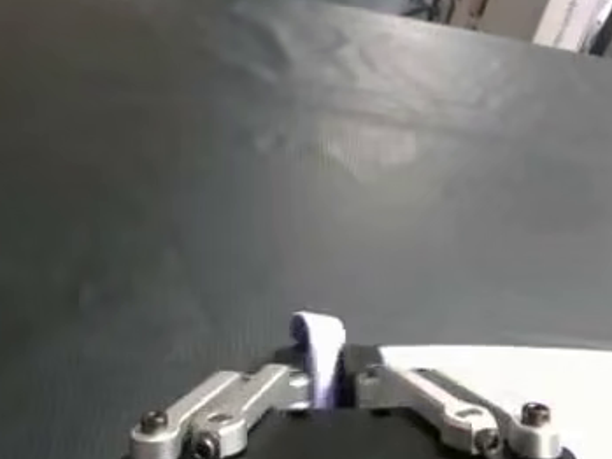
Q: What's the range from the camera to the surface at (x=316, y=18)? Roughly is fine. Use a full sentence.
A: The surface at (x=316, y=18) appears at a camera distance of 50 cm.
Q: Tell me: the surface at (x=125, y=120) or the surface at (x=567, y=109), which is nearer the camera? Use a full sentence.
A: Weighing the surface at (x=125, y=120) against the surface at (x=567, y=109) for camera distance, the nearer is the surface at (x=125, y=120).
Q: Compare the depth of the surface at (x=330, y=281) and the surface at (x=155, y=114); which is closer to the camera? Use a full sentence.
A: In this photo, of the surface at (x=330, y=281) and the surface at (x=155, y=114), the one closer to the camera is the surface at (x=330, y=281).
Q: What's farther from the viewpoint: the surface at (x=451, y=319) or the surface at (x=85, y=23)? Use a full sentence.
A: Measured from the camera, the farther of the surface at (x=451, y=319) and the surface at (x=85, y=23) is the surface at (x=85, y=23).
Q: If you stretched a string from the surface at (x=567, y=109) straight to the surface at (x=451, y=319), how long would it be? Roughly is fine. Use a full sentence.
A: The straight-line distance between the surface at (x=567, y=109) and the surface at (x=451, y=319) is 27 cm.
